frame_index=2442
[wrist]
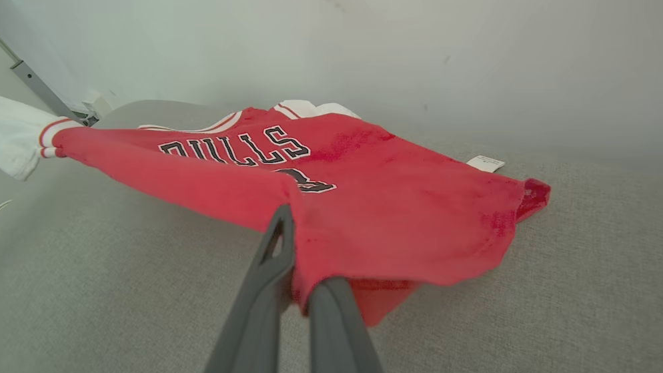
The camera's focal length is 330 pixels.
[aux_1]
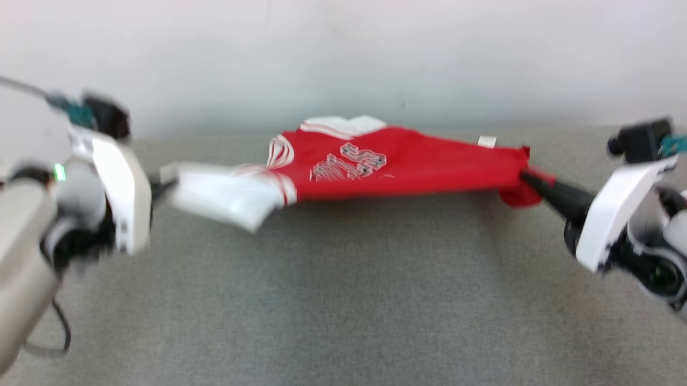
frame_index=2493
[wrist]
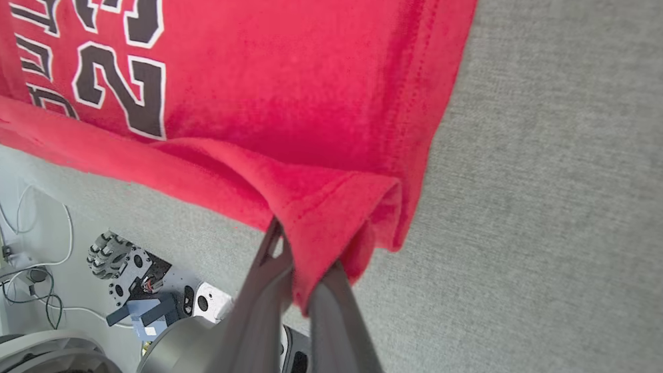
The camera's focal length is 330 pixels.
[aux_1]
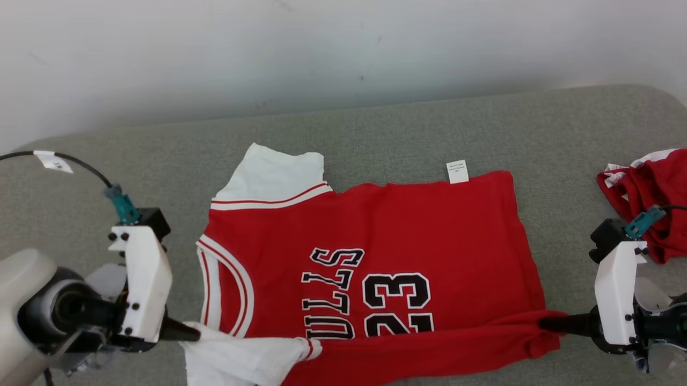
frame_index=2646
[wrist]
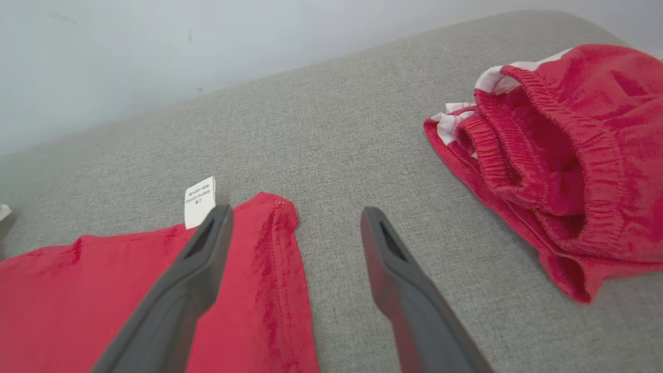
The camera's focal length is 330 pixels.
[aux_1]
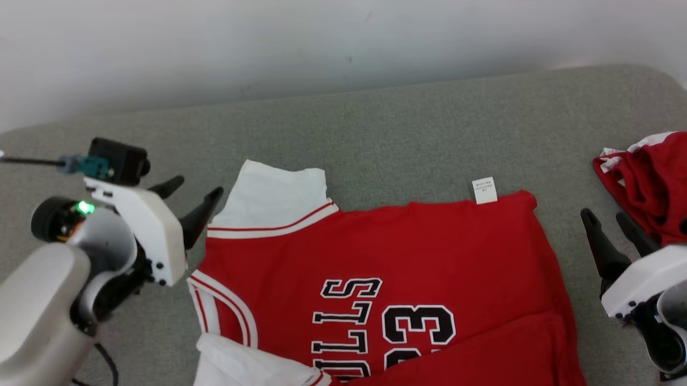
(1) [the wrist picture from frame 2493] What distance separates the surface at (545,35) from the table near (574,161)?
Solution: Around 41 millimeters, point to point.
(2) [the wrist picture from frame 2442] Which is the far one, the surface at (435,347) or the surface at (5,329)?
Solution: That's the surface at (5,329).
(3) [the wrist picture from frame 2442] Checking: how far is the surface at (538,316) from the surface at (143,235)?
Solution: They're about 360 millimeters apart.
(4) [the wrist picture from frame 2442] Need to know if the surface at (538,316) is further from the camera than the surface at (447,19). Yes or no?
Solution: No.
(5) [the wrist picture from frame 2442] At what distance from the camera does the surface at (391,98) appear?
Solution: Roughly 564 millimeters.
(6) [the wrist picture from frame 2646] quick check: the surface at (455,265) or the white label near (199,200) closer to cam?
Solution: The nearer one is the surface at (455,265).
